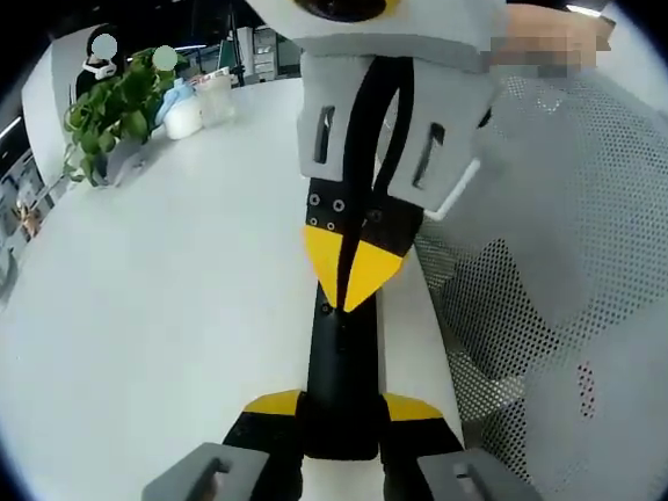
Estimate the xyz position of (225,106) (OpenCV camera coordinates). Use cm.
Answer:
(-24.5, -33.1, 44.5)

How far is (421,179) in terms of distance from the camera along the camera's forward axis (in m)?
0.08

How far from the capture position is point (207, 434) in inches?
3.81

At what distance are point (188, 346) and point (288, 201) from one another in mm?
161

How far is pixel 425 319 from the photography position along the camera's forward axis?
0.15 meters

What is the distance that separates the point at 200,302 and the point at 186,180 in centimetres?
22.6

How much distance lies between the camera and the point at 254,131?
409 millimetres

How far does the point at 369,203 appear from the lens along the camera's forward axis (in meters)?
0.10

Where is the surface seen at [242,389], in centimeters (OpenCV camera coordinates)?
(-5.4, 7.9, 11.9)

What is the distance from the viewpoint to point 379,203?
3.67 inches

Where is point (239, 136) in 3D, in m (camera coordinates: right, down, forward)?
(-0.177, -0.217, 0.401)

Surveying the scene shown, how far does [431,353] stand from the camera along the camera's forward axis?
13.1 cm

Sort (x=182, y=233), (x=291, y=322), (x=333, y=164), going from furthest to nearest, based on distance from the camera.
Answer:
(x=182, y=233) → (x=291, y=322) → (x=333, y=164)

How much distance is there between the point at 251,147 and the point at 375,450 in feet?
1.31

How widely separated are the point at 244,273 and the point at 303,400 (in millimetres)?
112

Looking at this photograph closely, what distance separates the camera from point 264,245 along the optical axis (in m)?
0.20

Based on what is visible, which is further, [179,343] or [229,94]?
[229,94]

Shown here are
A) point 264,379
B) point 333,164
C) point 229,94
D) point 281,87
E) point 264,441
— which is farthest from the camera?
point 281,87

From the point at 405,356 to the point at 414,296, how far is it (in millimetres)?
45

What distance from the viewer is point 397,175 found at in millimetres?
86

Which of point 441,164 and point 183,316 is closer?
point 441,164

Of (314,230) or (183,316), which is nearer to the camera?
(314,230)
